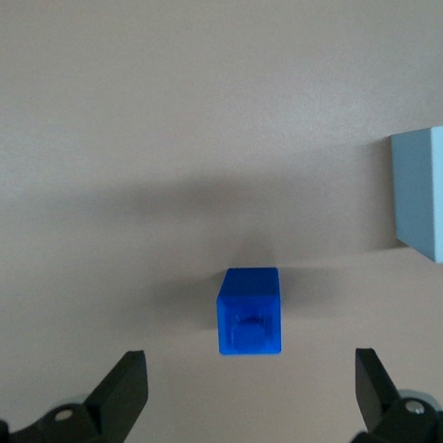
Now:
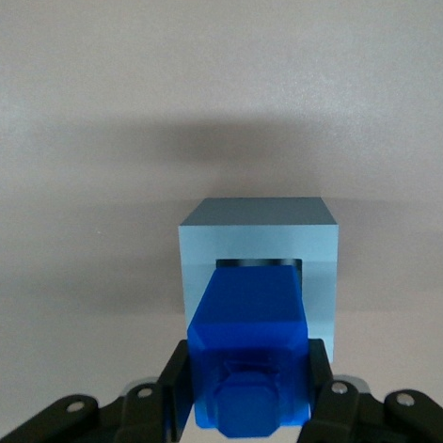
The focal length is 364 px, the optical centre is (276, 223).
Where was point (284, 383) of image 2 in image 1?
moved
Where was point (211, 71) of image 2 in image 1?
[397, 17]
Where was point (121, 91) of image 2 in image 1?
[317, 42]
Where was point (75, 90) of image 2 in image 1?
[276, 45]
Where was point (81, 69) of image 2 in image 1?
[281, 26]
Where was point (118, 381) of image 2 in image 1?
[308, 329]
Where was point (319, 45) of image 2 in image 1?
out of view
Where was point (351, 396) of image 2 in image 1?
on the gripper
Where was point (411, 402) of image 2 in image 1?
on the gripper
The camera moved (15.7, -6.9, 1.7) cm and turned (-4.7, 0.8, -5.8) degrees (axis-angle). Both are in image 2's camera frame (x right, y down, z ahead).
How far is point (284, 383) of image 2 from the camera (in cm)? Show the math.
Same point in image 1: it moved, so can't triangulate
Depth by eye ~ 13.6 cm
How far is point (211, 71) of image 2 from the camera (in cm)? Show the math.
Same point in image 1: (397, 17)
Lens distortion: small
With the camera's turn undone = (397, 17) rotated by (4.7, -0.8, 5.8) degrees = (420, -9)
Disparity in x = 420 - 211 = 209 px
Pixels from centre = 420 - 276 = 144 px
Depth = (focal length * move right - pixels from centre * move ahead) / disparity = (364 * 15.7 - 144 * 1.7) / 209 = (5714.8 - 244.8) / 209 = 5470 / 209 = 26.2 cm
